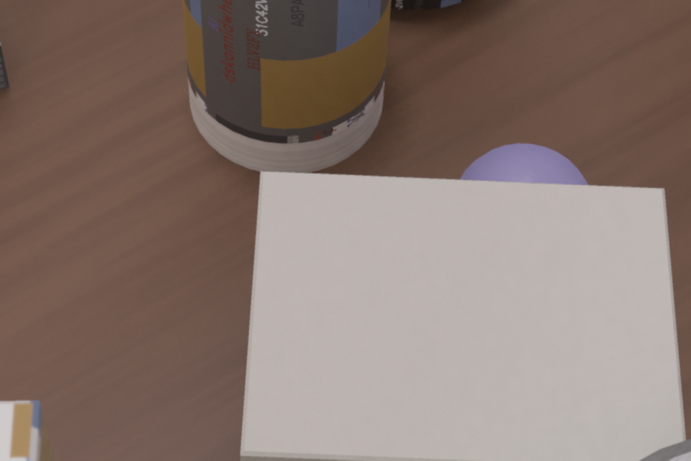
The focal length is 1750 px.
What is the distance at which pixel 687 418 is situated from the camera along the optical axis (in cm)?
46.4

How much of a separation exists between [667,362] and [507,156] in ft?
0.300

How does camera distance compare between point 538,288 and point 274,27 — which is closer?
point 538,288

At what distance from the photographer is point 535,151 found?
46.5 centimetres

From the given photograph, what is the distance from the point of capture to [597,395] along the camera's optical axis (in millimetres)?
387

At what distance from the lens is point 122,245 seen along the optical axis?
489 millimetres

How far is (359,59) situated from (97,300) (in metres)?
0.097

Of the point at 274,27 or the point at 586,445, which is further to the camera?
the point at 274,27

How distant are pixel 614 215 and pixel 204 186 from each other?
0.446ft

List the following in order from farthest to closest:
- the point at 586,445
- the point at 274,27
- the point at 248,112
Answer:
the point at 248,112, the point at 274,27, the point at 586,445

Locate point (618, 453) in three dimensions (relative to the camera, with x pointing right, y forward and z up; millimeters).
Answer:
(59, 379, -48)

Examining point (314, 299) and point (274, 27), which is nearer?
point (314, 299)

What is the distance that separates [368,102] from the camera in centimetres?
49.6

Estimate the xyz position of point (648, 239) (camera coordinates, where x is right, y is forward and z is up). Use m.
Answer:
(0.071, 0.411, -0.002)

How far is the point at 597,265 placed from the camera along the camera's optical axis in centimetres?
40.6

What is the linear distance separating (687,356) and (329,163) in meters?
0.115

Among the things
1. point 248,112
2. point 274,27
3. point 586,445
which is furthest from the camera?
point 248,112

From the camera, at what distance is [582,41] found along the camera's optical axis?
535 mm

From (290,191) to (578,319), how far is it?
7.4 cm

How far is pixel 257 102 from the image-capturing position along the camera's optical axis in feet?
1.567

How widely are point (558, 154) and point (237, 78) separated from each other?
0.089m

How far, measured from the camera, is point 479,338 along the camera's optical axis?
1.293ft

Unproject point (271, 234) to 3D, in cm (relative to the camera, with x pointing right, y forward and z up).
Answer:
(-1.7, 40.8, -0.1)
